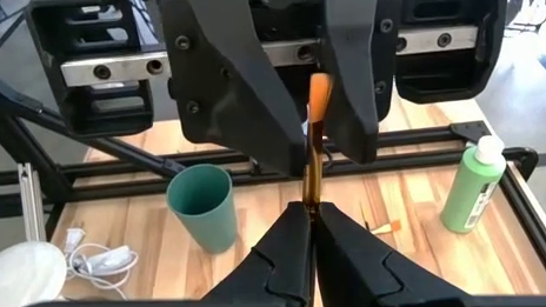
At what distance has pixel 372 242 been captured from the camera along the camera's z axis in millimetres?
79

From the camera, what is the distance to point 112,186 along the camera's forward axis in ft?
2.213

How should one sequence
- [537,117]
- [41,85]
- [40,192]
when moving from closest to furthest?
[40,192]
[537,117]
[41,85]

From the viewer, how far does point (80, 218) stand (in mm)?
648

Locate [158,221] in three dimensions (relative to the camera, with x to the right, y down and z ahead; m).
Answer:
(-0.186, 0.111, 0.627)

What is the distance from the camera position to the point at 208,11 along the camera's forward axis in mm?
132

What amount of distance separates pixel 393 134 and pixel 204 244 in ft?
1.223

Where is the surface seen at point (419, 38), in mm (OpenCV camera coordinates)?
(67, -53, 173)

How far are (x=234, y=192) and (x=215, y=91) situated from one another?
0.519 m

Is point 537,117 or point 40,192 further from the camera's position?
point 537,117

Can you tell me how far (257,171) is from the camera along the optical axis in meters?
0.660

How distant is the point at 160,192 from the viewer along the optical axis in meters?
0.668

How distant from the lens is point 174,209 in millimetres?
494

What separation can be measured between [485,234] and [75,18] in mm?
575

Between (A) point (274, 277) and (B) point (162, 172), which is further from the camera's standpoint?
(B) point (162, 172)

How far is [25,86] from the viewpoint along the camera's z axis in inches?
100.38

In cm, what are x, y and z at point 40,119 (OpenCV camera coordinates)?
(-32.4, -4.8, 54.0)

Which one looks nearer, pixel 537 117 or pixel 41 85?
pixel 537 117

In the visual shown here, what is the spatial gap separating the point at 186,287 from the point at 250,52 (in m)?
0.488

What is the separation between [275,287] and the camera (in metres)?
0.061

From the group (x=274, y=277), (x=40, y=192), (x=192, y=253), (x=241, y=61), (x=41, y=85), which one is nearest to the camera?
(x=274, y=277)

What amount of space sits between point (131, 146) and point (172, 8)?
0.506 meters

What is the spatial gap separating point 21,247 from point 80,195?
0.267 m
